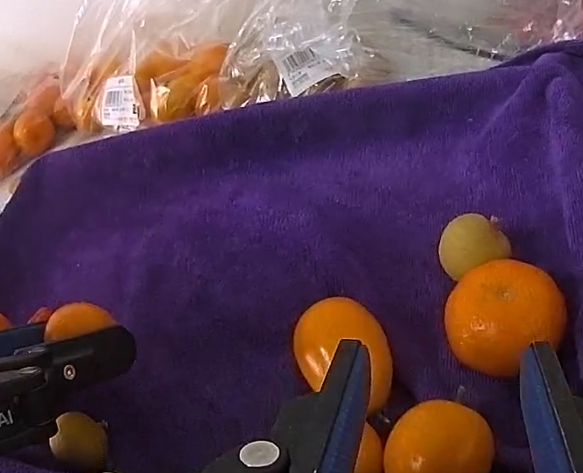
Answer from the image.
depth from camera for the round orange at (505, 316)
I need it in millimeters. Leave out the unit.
151
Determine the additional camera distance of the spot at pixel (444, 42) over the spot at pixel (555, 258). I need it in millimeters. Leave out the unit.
90
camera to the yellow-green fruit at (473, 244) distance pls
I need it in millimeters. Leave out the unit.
179
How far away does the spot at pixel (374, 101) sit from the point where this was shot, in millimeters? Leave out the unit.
259
